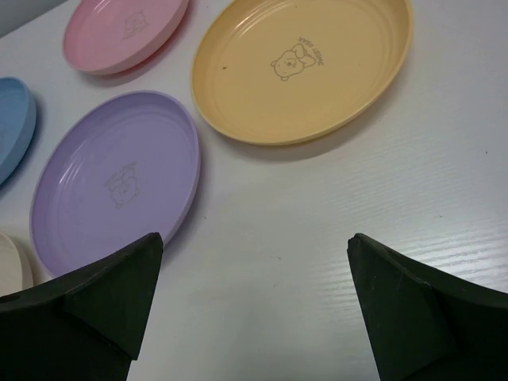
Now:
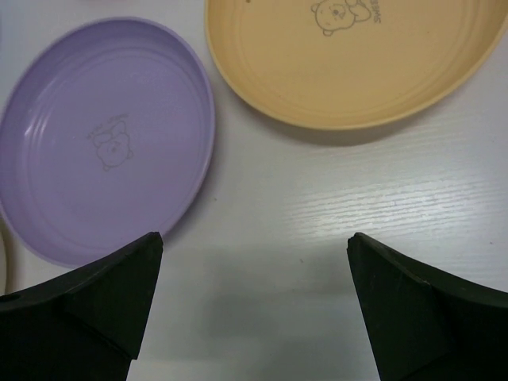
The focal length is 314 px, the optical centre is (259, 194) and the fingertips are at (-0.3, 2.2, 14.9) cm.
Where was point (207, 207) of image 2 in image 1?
[198, 225]
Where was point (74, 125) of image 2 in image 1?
[95, 175]
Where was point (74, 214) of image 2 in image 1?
[90, 245]
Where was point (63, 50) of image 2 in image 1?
[90, 120]
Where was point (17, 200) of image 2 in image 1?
[46, 236]
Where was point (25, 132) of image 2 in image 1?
[59, 181]
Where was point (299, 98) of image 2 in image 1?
[267, 127]
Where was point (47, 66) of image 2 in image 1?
[78, 132]
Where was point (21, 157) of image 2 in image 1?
[54, 202]
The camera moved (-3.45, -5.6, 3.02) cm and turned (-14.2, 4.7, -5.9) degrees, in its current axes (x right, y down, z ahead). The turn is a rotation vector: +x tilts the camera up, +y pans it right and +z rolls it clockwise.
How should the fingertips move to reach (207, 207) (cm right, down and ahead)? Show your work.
In image 1: (198, 225)
Lens distortion: small
Without the rotation = (198, 225) rotated by (14.2, -4.7, 5.9) degrees = (171, 139)
Parallax in y = 139 − 207 = -68 px
Pixels from centre = 139 − 194 = -55 px
Depth = (focal length × move down − pixels from centre × move ahead) ÷ parallax = (314 × (-5.6) − (-55) × 3.02) ÷ (-68) = (-1758.4 − (-166.1)) ÷ (-68) = -1592.3 ÷ (-68) = 23.4 cm
Right of the camera = (x − centre x) × depth ÷ focal length = (207 − 259) × 23.4 ÷ 314 = -3.9 cm
Down from the camera = (y − centre y) × depth ÷ focal length = (207 − 194) × 23.4 ÷ 314 = 1.0 cm
From the fingertips = (right, down, depth) − fingertips = (-3.9, 1.0, 23.4) − (-0.3, 2.2, 14.9) = (-3.6, -1.2, 8.5) cm
Between the fingers? no
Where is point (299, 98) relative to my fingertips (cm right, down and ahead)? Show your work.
In image 1: (267, 127)
Lens distortion: small
Without the rotation = (267, 127) rotated by (14.2, -4.7, 5.9) degrees = (252, 39)
Parallax in y = 39 − 98 = -59 px
Pixels from centre = 39 − 194 = -155 px
Depth = (focal length × move down − pixels from centre × move ahead) ÷ parallax = (314 × (-5.6) − (-155) × 3.02) ÷ (-59) = (-1758.4 − (-468.1)) ÷ (-59) = -1290.3 ÷ (-59) = 21.9 cm
Right of the camera = (x − centre x) × depth ÷ focal length = (299 − 259) × 21.9 ÷ 314 = 2.8 cm
Down from the camera = (y − centre y) × depth ÷ focal length = (98 − 194) × 21.9 ÷ 314 = -6.7 cm
From the fingertips = (right, down, depth) − fingertips = (2.8, -6.7, 21.9) − (-0.3, 2.2, 14.9) = (3.1, -8.9, 7.0) cm
Between the fingers? no
